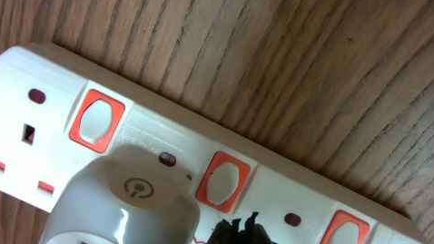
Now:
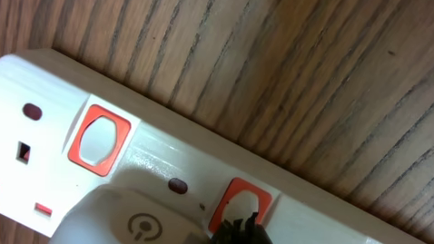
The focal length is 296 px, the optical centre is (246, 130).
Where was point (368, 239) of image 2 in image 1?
[336, 203]
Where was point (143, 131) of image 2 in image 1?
[136, 112]
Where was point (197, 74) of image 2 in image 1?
[183, 63]
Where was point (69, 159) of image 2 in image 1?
[70, 138]
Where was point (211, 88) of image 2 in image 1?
[195, 74]
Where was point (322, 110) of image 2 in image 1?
[294, 91]
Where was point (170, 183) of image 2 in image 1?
[160, 157]
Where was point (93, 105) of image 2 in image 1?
[91, 90]
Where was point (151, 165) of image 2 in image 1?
[143, 141]
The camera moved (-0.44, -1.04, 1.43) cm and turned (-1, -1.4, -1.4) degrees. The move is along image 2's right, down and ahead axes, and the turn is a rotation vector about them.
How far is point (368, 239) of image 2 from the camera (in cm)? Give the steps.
In image 1: (336, 203)
Lens distortion: small
Corrected for the turn = (336, 203) rotated by (1, 1.4, 1.4) degrees = (342, 200)
Shift in y = 200 − 239 = -39 px
Pixels from centre = 200 − 130 = 70 px
Depth = (focal length × move down − pixels from centre × move ahead) ÷ shift = (296 × (-1.04) − 70 × 1.43) ÷ (-39) = (-307.84 − 100.1) ÷ (-39) = -407.94 ÷ (-39) = 10.5 cm
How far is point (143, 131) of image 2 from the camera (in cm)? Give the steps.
In image 1: (136, 112)
Lens distortion: small
Corrected for the turn = (136, 112) rotated by (1, 1.4, 1.4) degrees = (145, 104)
Shift in y = 104 − 131 = -27 px
Pixels from centre = 104 − 130 = -26 px
Depth = (focal length × move down − pixels from centre × move ahead) ÷ shift = (296 × (-1.04) − (-26) × 1.43) ÷ (-27) = (-307.84 − (-37.18)) ÷ (-27) = -270.66 ÷ (-27) = 10.0 cm
